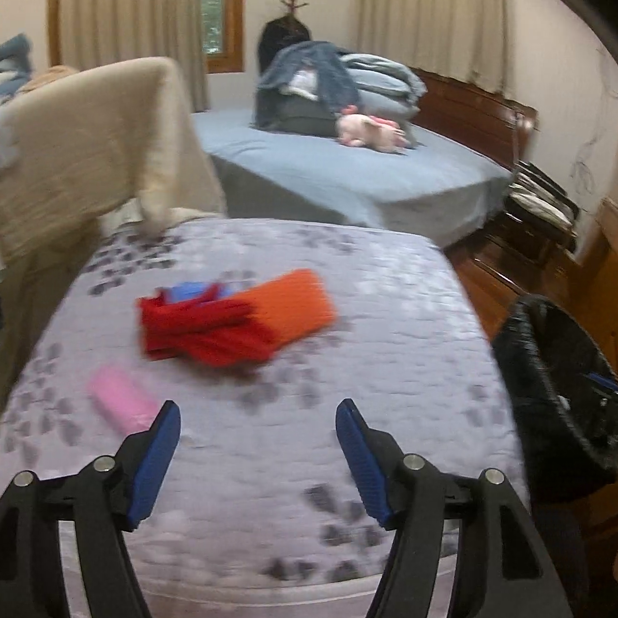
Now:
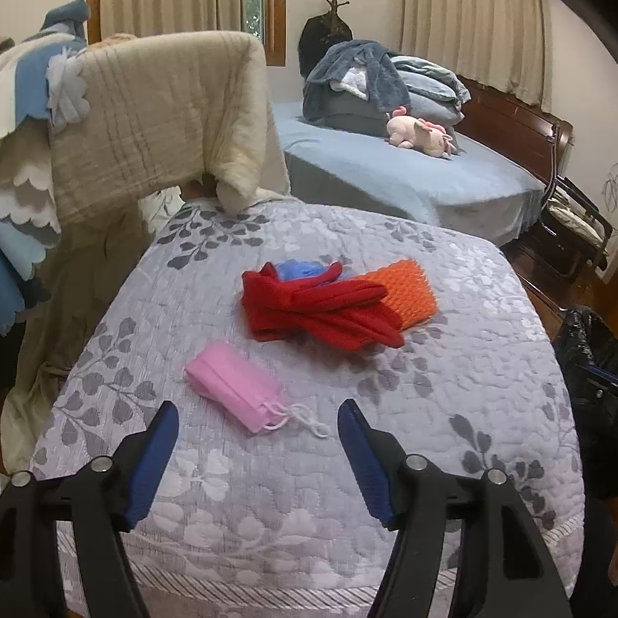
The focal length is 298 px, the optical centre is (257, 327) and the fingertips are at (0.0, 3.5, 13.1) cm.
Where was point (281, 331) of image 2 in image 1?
[170, 350]
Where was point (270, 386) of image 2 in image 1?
[144, 402]
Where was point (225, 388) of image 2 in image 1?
[112, 404]
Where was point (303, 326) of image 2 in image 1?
[181, 346]
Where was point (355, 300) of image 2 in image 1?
[223, 318]
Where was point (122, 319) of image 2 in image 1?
[51, 344]
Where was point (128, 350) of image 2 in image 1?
[53, 372]
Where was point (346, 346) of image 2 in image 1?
[215, 363]
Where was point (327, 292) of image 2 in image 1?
[198, 313]
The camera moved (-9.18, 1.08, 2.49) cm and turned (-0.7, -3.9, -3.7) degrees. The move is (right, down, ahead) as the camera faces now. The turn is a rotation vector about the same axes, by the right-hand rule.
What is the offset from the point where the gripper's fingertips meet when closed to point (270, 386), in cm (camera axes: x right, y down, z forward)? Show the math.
Same point in image 1: (144, 402)
Lens distortion: too large to triangulate
Depth by eye: about 21.9 cm
Right of the camera: about 0.9 cm
Down from the camera: about 4.5 cm
From the fingertips = (right, down, depth) - fingertips = (0.9, 4.5, 21.9) - (0.0, 3.5, 13.1) = (0.9, 1.0, 8.8) cm
Would closing now pinch that exact spot? no
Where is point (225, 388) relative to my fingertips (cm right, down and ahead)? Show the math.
Same point in image 1: (112, 404)
Lens distortion: too large to triangulate
Depth by eye: about 21.7 cm
Right of the camera: about -2.4 cm
Down from the camera: about 4.6 cm
From the fingertips = (right, down, depth) - fingertips = (-2.4, 4.6, 21.7) - (0.0, 3.5, 13.1) = (-2.4, 1.1, 8.6) cm
Would closing now pinch that exact spot? no
